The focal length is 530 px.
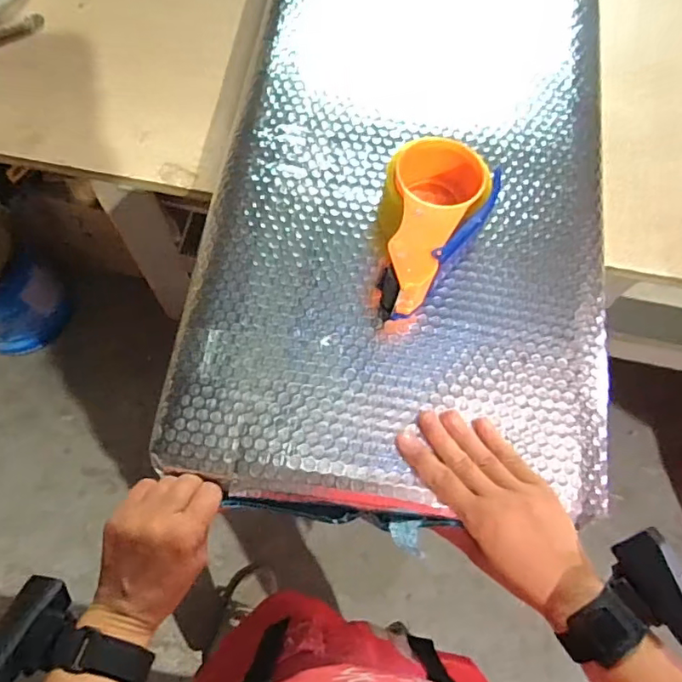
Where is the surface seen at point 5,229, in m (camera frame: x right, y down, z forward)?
(-0.713, -0.237, 1.115)

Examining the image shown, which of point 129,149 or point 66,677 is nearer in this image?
point 66,677

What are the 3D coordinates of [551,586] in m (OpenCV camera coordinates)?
(0.153, 0.179, 0.387)

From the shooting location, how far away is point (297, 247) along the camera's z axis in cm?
49.4

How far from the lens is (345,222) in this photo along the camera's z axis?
1.651 ft

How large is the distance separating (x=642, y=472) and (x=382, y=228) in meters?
1.226

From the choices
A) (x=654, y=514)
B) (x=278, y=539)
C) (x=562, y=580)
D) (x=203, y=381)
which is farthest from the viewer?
(x=654, y=514)

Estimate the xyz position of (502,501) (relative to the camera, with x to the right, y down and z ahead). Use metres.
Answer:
(0.122, 0.121, 0.402)

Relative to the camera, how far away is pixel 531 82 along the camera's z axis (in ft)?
1.915

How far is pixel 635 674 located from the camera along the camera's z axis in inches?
13.71

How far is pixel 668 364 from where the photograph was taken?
3.980 ft

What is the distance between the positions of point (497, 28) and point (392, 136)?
21.6cm

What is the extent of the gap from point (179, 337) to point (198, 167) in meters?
0.242

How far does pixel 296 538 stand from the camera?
4.038 ft

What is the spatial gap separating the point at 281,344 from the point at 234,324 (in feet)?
0.154

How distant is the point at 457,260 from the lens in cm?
49.1

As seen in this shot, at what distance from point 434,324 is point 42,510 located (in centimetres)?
109.8

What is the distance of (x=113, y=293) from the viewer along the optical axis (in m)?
1.367

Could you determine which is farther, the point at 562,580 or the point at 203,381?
the point at 203,381

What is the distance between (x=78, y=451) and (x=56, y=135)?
819 mm

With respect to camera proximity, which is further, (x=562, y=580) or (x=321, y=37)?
(x=321, y=37)

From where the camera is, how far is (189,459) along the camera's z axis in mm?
427

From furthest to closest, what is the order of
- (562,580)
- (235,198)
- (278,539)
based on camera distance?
(278,539) → (235,198) → (562,580)
